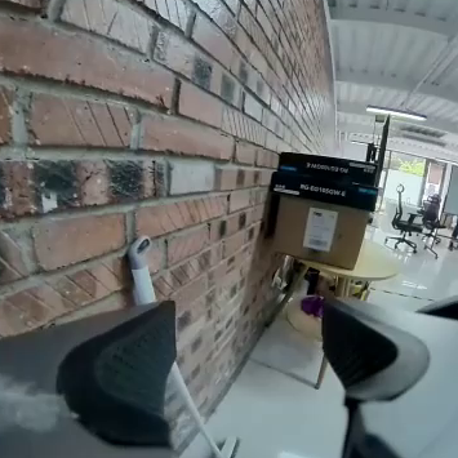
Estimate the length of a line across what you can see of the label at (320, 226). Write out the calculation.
Actual span ~ 15.2 cm
Edge pixels: (316, 250), (324, 209)
Span in pixels = sqrt((324 - 316)**2 + (250 - 209)**2) = 42 px
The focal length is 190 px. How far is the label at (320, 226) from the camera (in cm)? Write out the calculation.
Distance = focal length * actual span / span in pixels = 190 * 15.2 / 42 = 68.8 cm
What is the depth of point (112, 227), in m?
0.205
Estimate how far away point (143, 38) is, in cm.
17.4
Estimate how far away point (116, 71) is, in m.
0.163
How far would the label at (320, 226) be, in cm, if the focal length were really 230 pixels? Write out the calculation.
Distance = focal length * actual span / span in pixels = 230 * 15.2 / 42 = 83.2 cm
